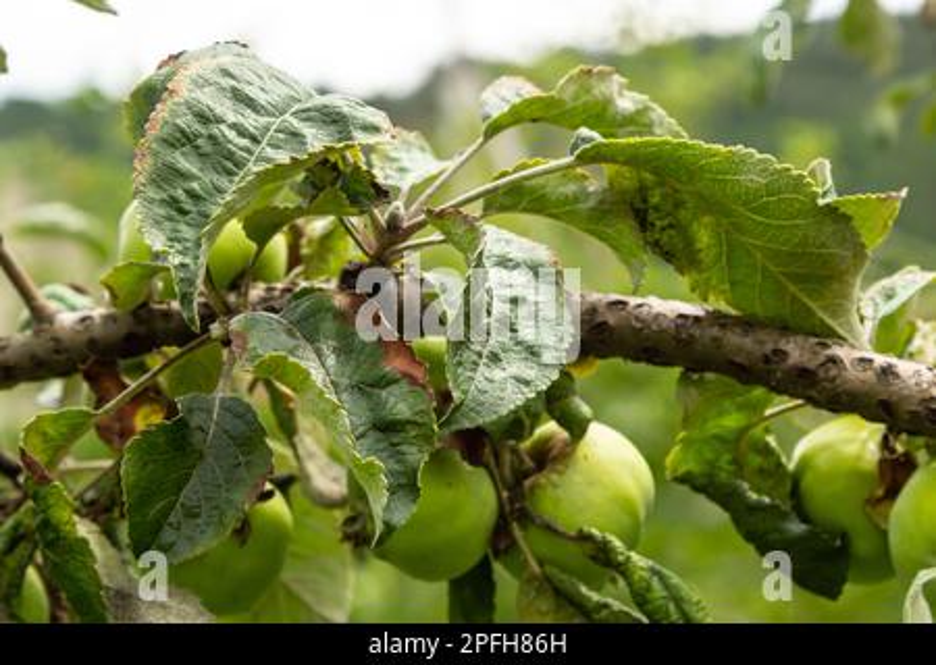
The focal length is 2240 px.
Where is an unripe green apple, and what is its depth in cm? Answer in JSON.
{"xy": [845, 491], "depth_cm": 57.8}
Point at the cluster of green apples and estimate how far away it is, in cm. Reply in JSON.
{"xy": [548, 493], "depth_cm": 58.0}
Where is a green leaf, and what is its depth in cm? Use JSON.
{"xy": [745, 231], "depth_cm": 53.5}
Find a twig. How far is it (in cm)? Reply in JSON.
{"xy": [510, 512], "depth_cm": 58.4}
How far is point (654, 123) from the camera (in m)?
0.566
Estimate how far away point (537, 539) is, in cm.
58.1
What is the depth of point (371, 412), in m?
0.502
